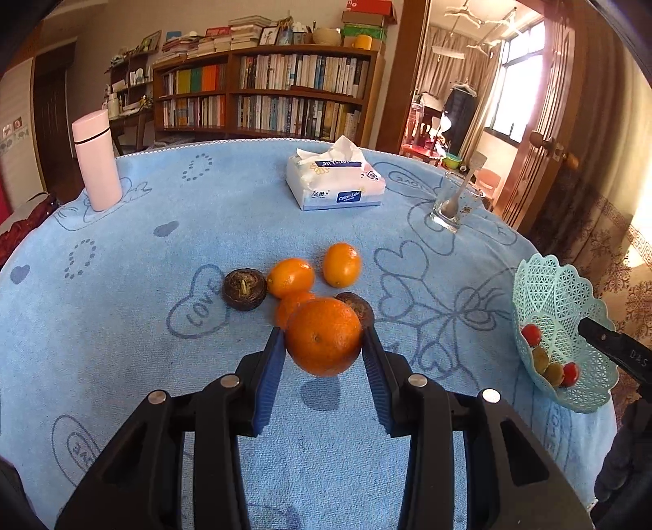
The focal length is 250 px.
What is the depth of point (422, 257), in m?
0.288
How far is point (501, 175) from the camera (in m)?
2.502
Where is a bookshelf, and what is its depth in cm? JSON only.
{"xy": [236, 107], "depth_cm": 122.3}
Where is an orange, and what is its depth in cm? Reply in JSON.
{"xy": [324, 330], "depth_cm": 10.9}
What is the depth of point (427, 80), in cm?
348.2
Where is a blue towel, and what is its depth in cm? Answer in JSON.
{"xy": [112, 308], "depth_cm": 17.4}
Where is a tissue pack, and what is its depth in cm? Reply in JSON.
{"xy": [338, 177], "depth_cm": 31.5}
